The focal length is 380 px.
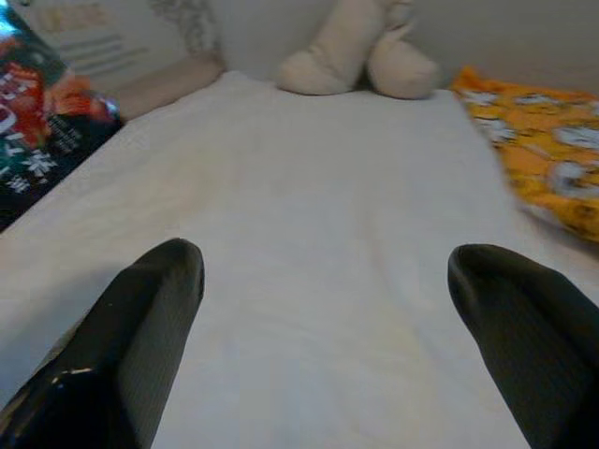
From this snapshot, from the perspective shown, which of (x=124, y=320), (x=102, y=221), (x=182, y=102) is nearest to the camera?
(x=124, y=320)

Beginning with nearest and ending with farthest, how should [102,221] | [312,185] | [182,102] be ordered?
[102,221]
[312,185]
[182,102]

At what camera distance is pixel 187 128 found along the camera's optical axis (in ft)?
2.776

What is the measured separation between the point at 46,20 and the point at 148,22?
285mm

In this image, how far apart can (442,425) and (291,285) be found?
18.9 cm

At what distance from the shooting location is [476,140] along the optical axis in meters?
0.793

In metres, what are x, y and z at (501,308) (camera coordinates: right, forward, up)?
(0.042, 0.080, -0.018)

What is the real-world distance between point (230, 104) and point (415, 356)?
816 millimetres

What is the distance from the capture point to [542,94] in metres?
1.060

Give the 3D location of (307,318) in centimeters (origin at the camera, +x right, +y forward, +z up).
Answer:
(0.8, 37.2, -9.4)

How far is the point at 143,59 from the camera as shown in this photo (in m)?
0.971

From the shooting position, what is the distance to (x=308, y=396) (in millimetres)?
306

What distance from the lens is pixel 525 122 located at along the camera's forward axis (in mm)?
868

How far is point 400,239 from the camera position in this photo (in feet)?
1.592

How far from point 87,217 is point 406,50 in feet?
2.978

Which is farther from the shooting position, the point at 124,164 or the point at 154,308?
the point at 124,164

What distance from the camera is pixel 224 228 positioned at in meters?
0.501

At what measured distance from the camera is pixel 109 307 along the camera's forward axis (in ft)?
0.217

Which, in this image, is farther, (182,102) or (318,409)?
(182,102)

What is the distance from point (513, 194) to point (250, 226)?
404mm

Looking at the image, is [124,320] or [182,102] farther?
[182,102]

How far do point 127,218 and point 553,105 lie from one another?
1.052 m

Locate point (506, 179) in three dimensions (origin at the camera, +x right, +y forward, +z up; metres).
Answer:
(0.345, 0.632, 0.071)
